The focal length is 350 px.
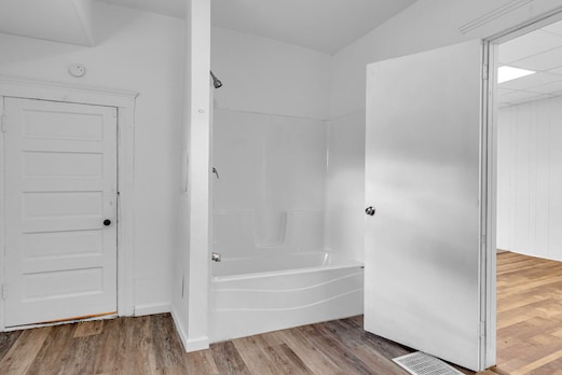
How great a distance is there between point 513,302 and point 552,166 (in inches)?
118

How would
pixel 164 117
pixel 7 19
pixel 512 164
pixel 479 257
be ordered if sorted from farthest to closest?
pixel 512 164
pixel 164 117
pixel 7 19
pixel 479 257

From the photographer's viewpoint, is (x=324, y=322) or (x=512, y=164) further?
(x=512, y=164)

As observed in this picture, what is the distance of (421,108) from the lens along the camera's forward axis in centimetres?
243

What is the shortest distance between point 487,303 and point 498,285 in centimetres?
225

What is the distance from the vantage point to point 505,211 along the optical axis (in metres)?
5.95

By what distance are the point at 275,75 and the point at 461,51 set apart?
2006 mm

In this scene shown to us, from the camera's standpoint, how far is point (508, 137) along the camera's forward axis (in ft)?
19.2

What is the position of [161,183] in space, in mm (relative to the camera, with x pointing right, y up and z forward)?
(-1083, 31, 3289)

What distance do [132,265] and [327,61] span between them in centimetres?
295

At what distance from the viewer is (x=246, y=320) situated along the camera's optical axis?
107 inches

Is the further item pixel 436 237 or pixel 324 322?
pixel 324 322

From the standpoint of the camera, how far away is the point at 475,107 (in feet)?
7.05

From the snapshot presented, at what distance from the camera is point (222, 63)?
11.7ft

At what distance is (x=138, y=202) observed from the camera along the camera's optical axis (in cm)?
322

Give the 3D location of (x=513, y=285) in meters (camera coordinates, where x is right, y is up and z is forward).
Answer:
(2.75, -1.15, 3.96)

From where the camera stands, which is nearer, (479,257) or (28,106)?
(479,257)

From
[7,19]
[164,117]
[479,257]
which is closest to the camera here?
[479,257]

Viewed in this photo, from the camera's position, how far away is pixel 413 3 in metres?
2.87

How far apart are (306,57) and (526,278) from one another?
3.82m

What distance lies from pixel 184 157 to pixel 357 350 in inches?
77.4

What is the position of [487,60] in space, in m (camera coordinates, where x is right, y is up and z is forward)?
(1.30, 0.80, 2.17)

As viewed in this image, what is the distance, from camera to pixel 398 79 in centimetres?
258
